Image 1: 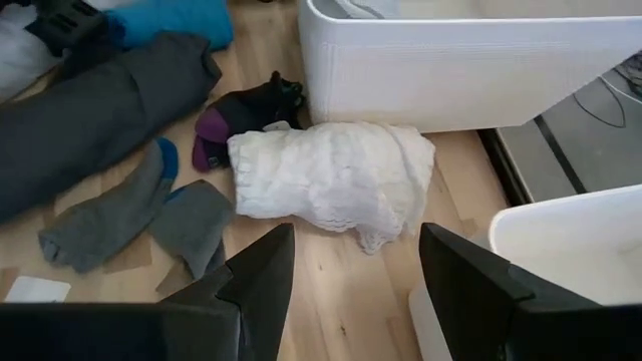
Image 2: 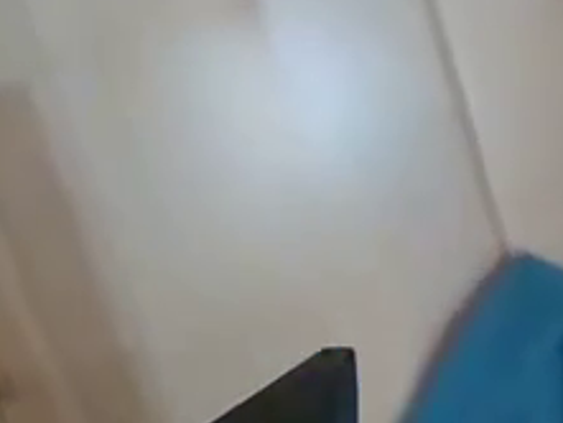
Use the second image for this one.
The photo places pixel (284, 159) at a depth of 20 cm.
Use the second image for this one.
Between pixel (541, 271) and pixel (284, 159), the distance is 7 cm.
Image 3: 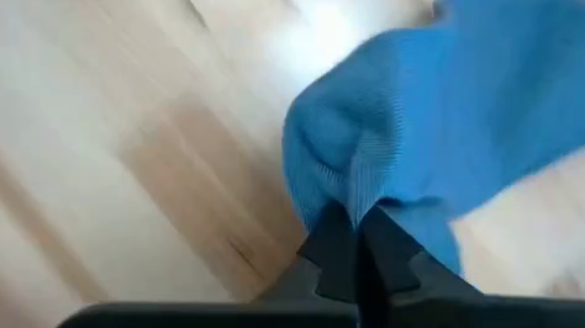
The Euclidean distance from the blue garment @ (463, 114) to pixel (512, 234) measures 6 cm.
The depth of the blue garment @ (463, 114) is 15 cm.
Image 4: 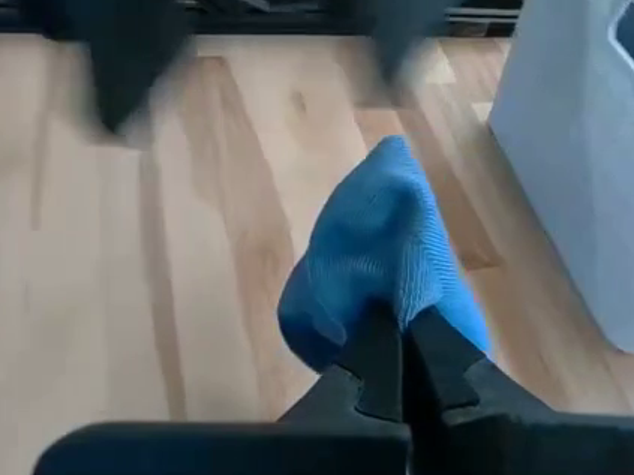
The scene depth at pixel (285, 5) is 49 cm.
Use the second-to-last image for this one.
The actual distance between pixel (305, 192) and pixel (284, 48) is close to 7 cm.
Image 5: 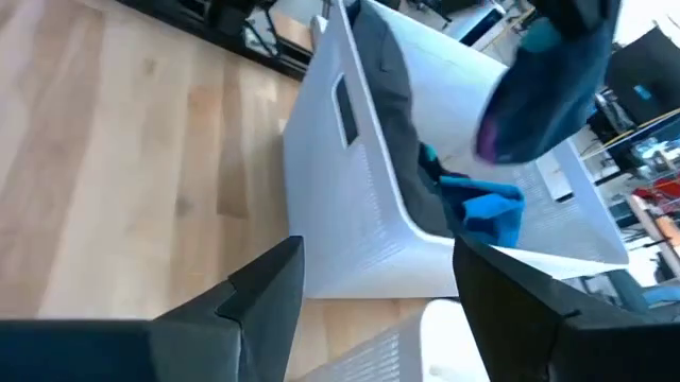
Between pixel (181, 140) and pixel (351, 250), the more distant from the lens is pixel (181, 140).
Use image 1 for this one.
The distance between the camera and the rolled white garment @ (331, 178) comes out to 35 cm.
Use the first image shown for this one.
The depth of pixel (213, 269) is 35 cm.
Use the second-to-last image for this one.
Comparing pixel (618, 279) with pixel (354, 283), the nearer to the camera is pixel (354, 283).
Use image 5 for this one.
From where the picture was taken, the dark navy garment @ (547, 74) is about 26 cm away.
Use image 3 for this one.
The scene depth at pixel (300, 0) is 15 cm.
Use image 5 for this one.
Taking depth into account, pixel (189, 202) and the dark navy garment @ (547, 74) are 36 cm apart.
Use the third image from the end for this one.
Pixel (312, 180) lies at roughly 11 cm from the camera.
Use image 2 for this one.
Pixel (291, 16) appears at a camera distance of 20 cm.
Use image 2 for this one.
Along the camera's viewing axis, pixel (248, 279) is 19 cm out.
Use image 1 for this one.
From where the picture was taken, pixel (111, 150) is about 34 cm away.
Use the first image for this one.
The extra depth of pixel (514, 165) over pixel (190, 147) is 8 cm.
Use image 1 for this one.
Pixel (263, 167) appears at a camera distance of 34 cm.
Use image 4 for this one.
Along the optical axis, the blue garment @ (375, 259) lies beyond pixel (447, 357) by 3 cm.
